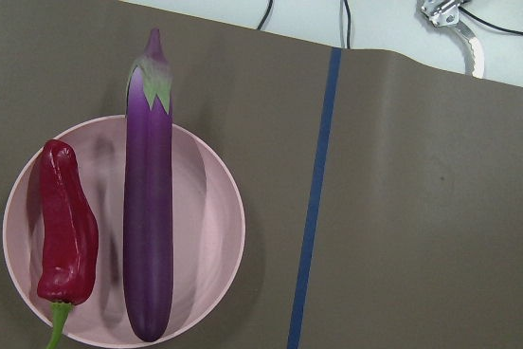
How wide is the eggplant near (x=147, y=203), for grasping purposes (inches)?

Maybe 1.5 in.

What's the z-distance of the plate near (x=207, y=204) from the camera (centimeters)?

The camera is 39.6 cm from the plate near (x=207, y=204).

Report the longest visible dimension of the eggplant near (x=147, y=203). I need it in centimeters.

About 24.0 cm.

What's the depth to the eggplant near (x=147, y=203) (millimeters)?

Close to 349 mm.

